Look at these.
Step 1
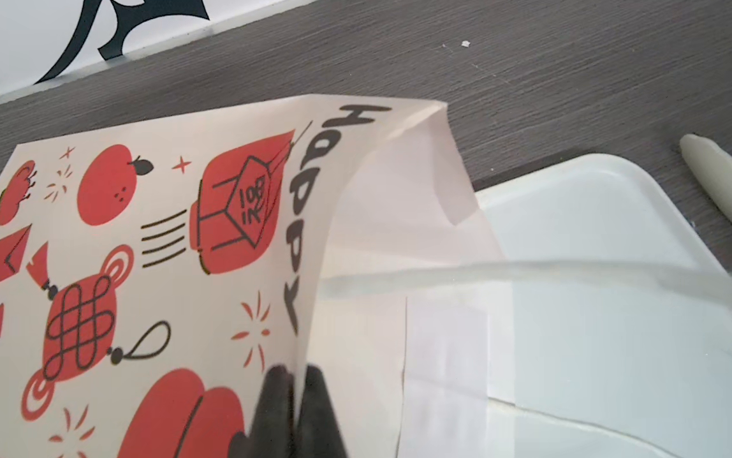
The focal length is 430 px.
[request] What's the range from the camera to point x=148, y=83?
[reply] 361 mm
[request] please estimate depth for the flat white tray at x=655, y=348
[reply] 318 mm
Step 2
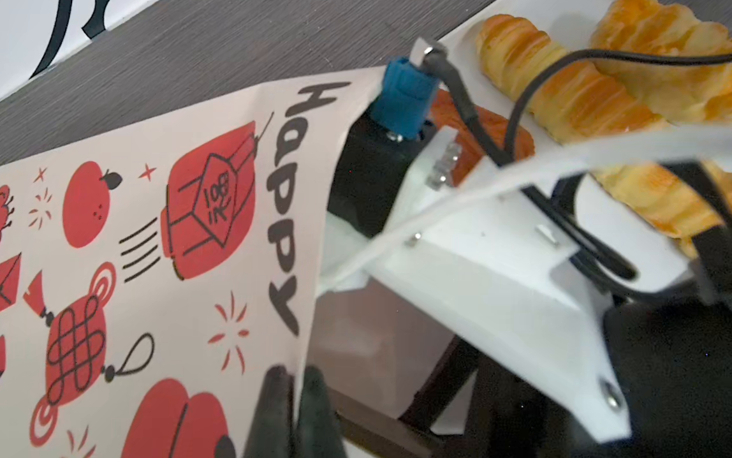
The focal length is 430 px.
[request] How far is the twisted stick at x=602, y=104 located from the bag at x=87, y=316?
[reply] 322 mm
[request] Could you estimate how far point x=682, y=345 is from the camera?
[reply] 112 mm
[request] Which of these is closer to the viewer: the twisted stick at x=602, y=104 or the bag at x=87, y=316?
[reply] the bag
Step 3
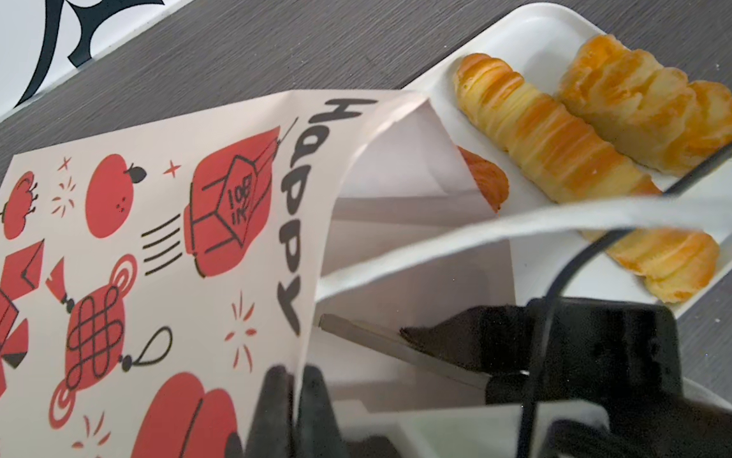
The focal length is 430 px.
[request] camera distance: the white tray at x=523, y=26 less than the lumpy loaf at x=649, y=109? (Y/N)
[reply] N
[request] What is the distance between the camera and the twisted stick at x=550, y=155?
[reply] 322 mm
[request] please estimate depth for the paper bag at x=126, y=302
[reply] 150 mm
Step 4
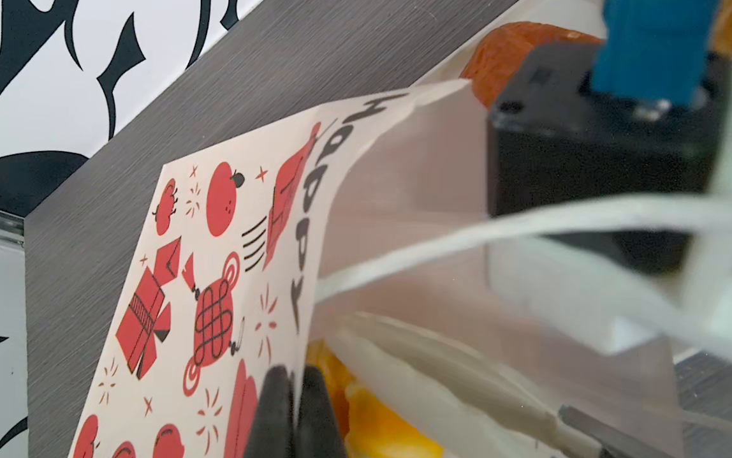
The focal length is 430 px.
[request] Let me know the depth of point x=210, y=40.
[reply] 502 mm
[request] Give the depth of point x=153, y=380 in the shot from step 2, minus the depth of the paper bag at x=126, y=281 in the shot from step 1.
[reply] -38 mm
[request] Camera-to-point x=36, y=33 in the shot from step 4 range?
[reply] 389 mm
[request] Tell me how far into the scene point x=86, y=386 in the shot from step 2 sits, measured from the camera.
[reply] 146 mm
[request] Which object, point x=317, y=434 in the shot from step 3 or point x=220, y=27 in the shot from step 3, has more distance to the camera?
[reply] point x=220, y=27 in the shot from step 3
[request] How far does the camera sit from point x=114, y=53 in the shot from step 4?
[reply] 450 mm
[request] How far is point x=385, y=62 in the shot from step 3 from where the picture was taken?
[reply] 379 mm
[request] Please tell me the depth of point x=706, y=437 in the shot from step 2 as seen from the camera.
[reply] 106 mm
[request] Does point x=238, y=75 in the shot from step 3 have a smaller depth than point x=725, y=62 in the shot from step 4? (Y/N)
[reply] N
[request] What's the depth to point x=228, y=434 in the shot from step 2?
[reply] 106 mm
